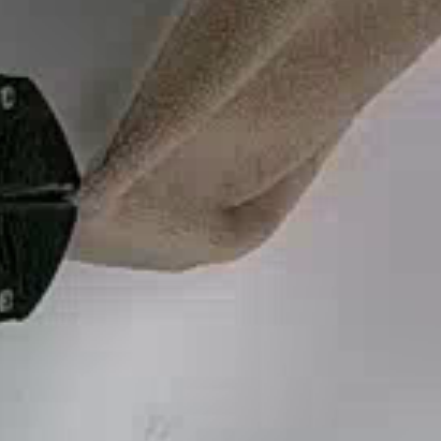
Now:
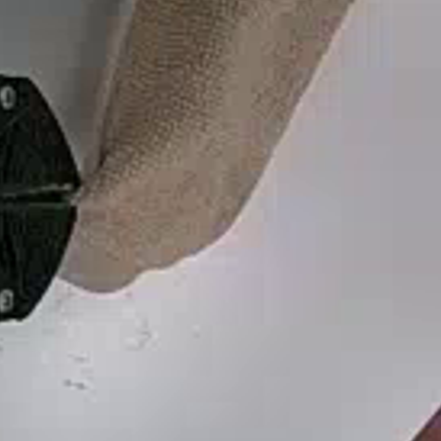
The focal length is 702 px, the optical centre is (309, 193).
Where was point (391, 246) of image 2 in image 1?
[429, 364]
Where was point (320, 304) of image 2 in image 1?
[371, 416]
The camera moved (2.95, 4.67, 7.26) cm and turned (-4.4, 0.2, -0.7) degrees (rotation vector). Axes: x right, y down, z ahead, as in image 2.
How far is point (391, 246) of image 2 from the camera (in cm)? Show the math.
Same point in image 1: (429, 364)
Lens distortion: small
Without the rotation = (429, 364) rotated by (4.4, -0.2, 0.7) degrees = (423, 309)
Disparity in y = 309 − 246 = 63 px
Pixels from centre = 309 − 193 = 116 px
Depth = (focal length × move down − pixels from centre × move ahead) ÷ disparity = (702 × 4.67 − 116 × 7.26) ÷ 63 = (3278.34 − 842.16) ÷ 63 = 2436.18 ÷ 63 = 38.7 cm
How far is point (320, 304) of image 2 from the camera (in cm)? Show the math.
Same point in image 1: (371, 416)
Lens distortion: small
Without the rotation = (371, 416) rotated by (4.4, -0.2, 0.7) degrees = (365, 359)
Disparity in y = 359 − 304 = 55 px
Pixels from centre = 359 − 193 = 166 px
Depth = (focal length × move down − pixels from centre × move ahead) ÷ disparity = (702 × 4.67 − 166 × 7.26) ÷ 55 = (3278.34 − 1205.16) ÷ 55 = 2073.18 ÷ 55 = 37.7 cm
